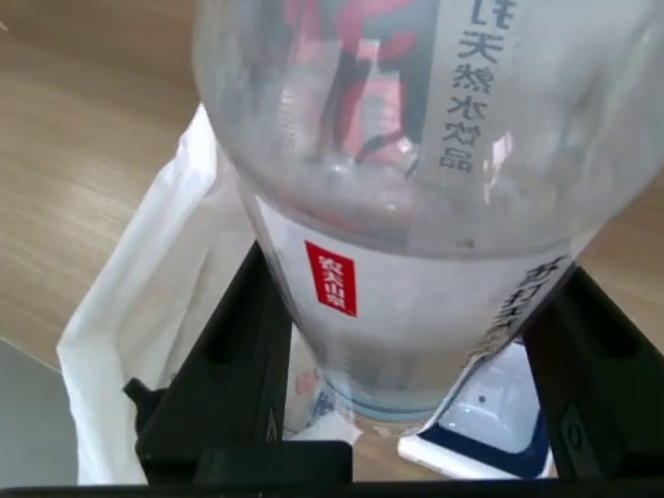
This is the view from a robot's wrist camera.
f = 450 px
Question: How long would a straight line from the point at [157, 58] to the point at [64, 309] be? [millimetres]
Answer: 345 mm

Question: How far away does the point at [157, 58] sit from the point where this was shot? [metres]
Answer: 0.602 m

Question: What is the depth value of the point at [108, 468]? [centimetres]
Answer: 29.0 cm

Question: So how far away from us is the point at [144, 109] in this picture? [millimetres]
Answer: 559 mm

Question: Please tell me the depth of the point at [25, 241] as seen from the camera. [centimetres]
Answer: 49.2 cm

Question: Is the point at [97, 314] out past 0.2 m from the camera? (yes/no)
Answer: yes

